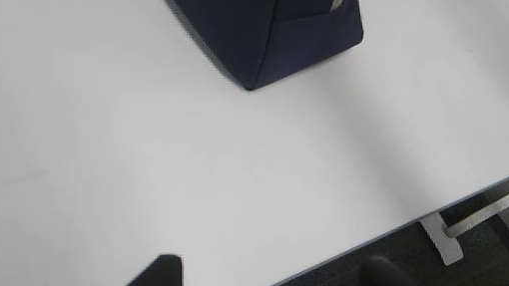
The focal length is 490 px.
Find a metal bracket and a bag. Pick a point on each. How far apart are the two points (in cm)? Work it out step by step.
Metal bracket: pixel (455, 232), depth ≈ 126.4 cm
Bag: pixel (256, 3), depth ≈ 38.3 cm
Gap in the image plane ≈ 56.9 cm
Depth gap = 126.4 − 38.3 = 88.1 cm
Distance = √(gap in the image plane² + depth gap²) = √(56.9² + 88.1²) = 104.9 cm
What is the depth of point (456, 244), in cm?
128.3
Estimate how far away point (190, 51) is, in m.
0.473
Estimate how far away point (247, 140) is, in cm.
43.6
